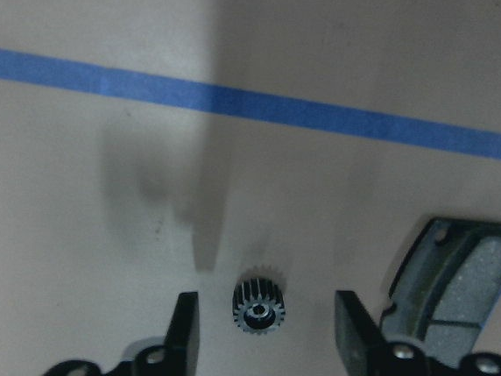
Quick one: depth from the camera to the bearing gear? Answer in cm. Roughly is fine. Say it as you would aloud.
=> seventeen centimetres
